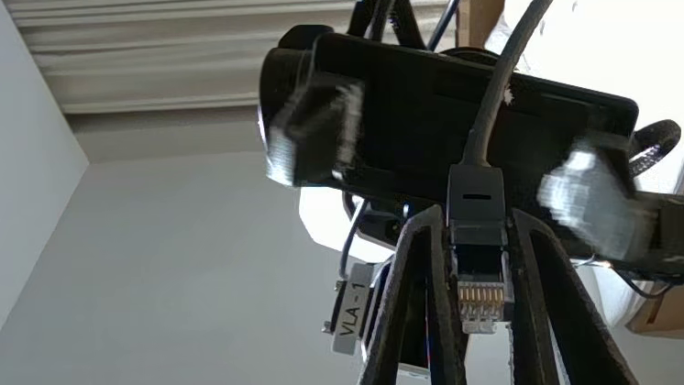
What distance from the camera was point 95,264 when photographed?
2693 millimetres

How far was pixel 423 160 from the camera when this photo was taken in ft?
0.685

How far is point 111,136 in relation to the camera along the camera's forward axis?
325.7 centimetres

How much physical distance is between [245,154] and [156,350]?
120.0 centimetres

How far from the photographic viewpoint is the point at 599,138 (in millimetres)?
181

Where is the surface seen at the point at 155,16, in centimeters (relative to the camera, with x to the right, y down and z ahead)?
(-84.6, -80.6, 296.2)

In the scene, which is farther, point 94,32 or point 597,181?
point 94,32

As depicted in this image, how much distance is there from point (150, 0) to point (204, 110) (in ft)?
1.863

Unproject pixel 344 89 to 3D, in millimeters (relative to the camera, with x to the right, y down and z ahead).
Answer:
(1, -34, 202)

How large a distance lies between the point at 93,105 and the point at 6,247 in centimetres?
90.0

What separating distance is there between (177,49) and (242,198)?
791mm

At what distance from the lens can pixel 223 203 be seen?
289.4cm

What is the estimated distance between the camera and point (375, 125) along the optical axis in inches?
8.23

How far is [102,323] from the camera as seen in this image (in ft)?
7.991

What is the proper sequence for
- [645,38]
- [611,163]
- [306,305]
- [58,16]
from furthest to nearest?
[58,16], [306,305], [645,38], [611,163]

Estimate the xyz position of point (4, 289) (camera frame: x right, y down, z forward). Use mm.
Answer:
(-1337, 395, 2534)

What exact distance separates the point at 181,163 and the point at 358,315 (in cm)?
301.4

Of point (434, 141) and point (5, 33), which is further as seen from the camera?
point (5, 33)

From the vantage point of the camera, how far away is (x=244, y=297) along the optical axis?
2.451 meters

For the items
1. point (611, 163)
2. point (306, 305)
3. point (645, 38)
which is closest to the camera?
point (611, 163)

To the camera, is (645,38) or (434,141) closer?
(434,141)

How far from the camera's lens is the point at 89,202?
301.4 centimetres

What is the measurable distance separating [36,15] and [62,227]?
3.178 feet
